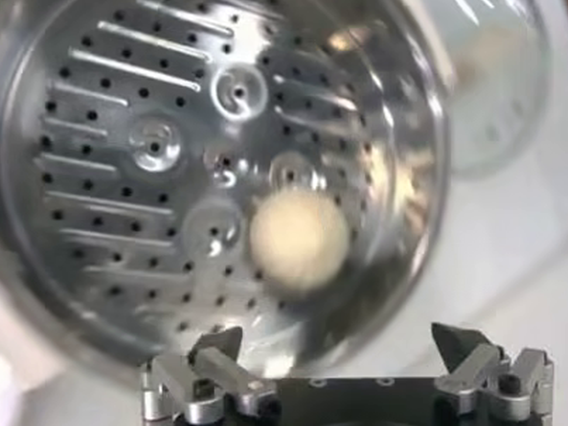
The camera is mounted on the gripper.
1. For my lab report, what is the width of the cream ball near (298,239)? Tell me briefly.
The cream ball near (298,239) is roughly 7.2 cm across.
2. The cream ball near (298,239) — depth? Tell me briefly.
The estimated depth of the cream ball near (298,239) from the camera is 31.9 cm.
